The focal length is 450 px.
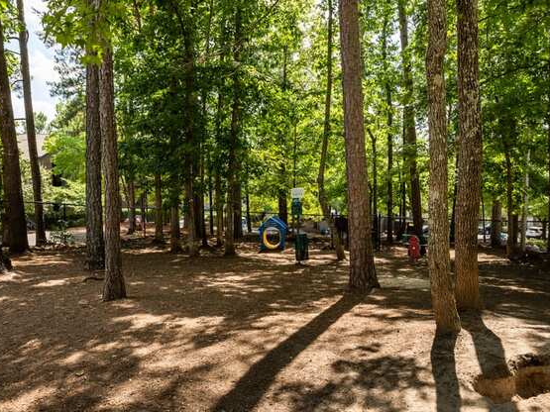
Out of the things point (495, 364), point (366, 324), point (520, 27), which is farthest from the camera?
point (520, 27)

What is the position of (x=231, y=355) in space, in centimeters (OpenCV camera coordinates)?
(-47, 161, 491)

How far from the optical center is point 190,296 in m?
8.07

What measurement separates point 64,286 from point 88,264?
6.72 ft

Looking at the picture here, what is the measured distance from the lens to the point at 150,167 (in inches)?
521

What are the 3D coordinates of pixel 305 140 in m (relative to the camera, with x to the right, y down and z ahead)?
(1.55, -3.32, 22.79)

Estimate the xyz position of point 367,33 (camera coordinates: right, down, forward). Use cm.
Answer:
(386, -724, 1892)

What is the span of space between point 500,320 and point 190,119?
31.6 ft

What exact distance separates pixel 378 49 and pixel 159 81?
1052cm

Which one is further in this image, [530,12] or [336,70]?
[336,70]

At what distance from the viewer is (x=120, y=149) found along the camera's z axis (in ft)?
44.5

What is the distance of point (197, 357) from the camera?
16.0ft

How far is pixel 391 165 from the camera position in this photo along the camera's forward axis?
2239 cm

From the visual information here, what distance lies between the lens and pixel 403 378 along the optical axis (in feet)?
14.0

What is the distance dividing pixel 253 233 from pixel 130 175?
1401 cm

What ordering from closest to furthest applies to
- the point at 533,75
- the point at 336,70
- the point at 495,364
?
the point at 495,364
the point at 533,75
the point at 336,70

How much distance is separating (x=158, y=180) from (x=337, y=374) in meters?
11.7

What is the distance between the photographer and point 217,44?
48.7ft

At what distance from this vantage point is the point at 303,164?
2355 cm

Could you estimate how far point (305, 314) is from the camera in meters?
6.70

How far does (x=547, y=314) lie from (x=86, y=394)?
6.46m

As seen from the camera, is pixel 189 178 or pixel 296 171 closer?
pixel 189 178
